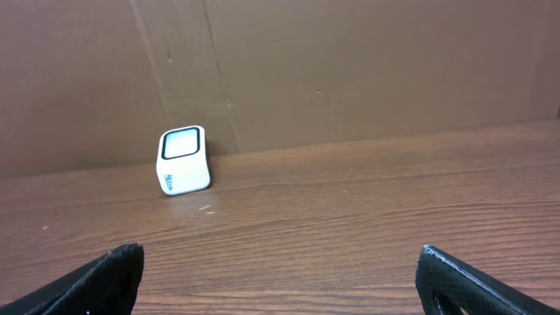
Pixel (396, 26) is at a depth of 20.6 in.
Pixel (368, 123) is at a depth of 23.9 in.
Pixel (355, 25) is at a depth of 20.7 in.
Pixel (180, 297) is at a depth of 12.4 in.
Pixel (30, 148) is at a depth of 27.7 in.
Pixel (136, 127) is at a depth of 25.8 in.
